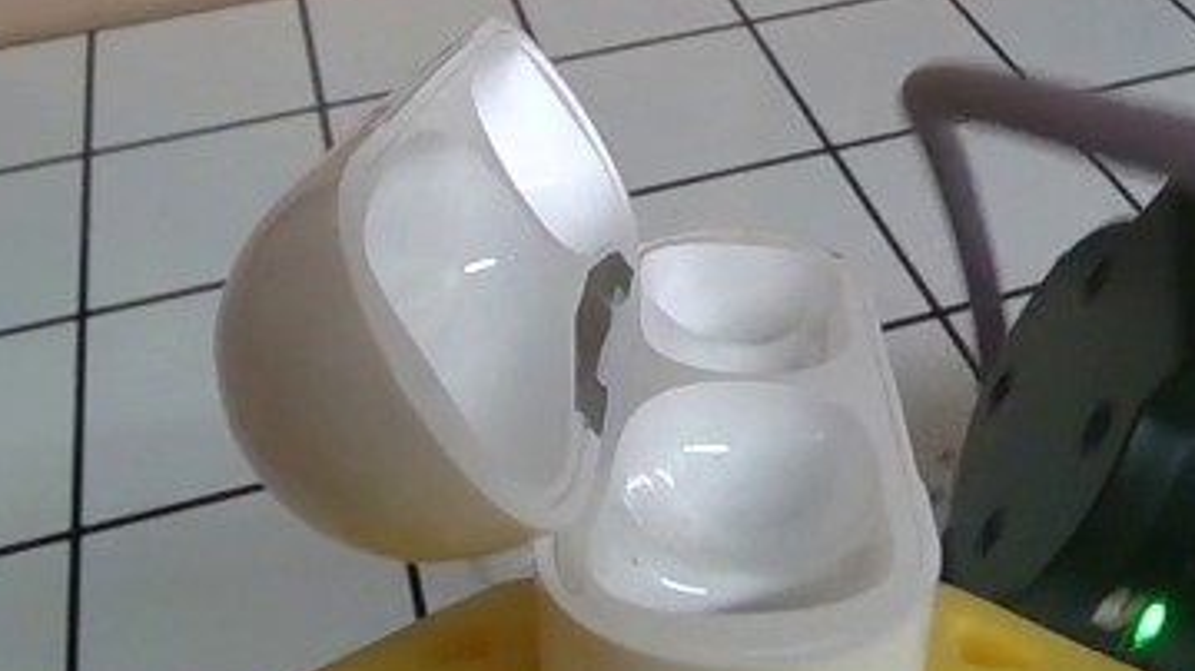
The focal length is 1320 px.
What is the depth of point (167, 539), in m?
0.41
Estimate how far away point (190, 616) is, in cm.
38.9
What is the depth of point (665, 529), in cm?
7.2
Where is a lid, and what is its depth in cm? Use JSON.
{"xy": [423, 300], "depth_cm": 6.7}
